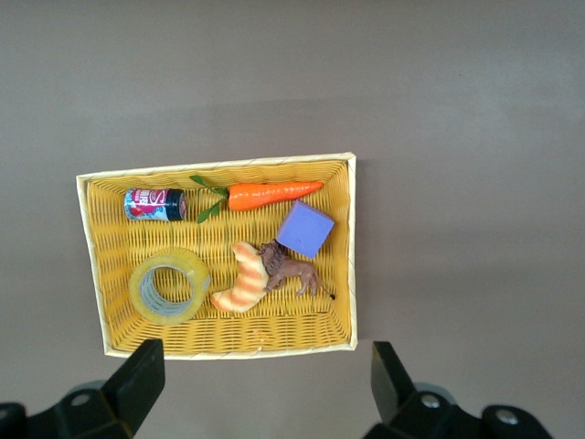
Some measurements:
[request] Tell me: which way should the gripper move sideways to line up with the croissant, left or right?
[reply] Left.
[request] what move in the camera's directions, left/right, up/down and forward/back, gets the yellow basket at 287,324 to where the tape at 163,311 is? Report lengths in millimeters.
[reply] Left by 194 mm, up by 25 mm, back by 18 mm.
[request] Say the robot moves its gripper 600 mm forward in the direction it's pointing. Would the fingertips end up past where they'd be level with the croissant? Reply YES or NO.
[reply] YES.
